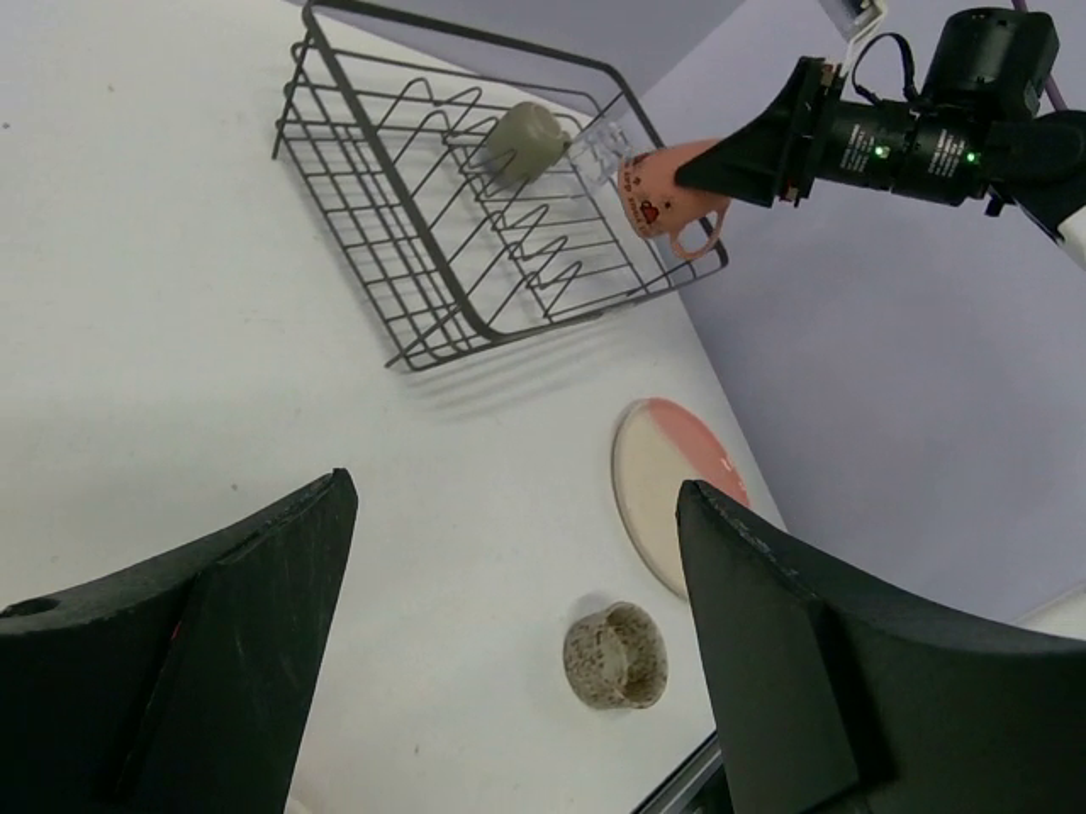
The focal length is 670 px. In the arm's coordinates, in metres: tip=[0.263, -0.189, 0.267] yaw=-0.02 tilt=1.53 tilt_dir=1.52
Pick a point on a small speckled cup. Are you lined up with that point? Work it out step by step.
Small speckled cup: pixel (613, 682)
Spot straight below the gripper: (167, 688)
Offset right in the picture ≈ 0.291 m
Offset up in the picture ≈ 0.053 m
Picture right, in the arm's axes = (cos(yaw), sin(yaw)) = (cos(-0.02), sin(-0.02)) = (1.000, -0.020)
Picture up, in the arm's axes = (-sin(yaw), cos(yaw)) = (0.020, 1.000)
Move = offset right × picture right + offset up × picture up = 0.291 × (1.000, -0.020) + 0.053 × (0.020, 1.000) = (0.292, 0.047) m
Target = tip + move = (0.263, -0.189) + (0.292, 0.047) = (0.555, -0.142) m
Distance to move = √(0.292² + 0.047²) = 0.296 m
Lined up (within 0.02 m)? 0.296 ≥ 0.02, so no
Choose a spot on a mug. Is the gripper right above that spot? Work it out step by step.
Mug: pixel (662, 207)
Spot straight below the gripper: (167, 688)
Offset right in the picture ≈ 0.211 m
Offset up in the picture ≈ 0.383 m
Picture right, in the arm's axes = (cos(yaw), sin(yaw)) = (cos(-0.02), sin(-0.02)) = (1.000, -0.020)
Picture up, in the arm's axes = (-sin(yaw), cos(yaw)) = (0.020, 1.000)
Move = offset right × picture right + offset up × picture up = 0.211 × (1.000, -0.020) + 0.383 × (0.020, 1.000) = (0.219, 0.379) m
Target = tip + move = (0.263, -0.189) + (0.219, 0.379) = (0.482, 0.190) m
Distance to move = √(0.219² + 0.379²) = 0.438 m
Lined up (within 0.02 m)? 0.438 ≥ 0.02, so no
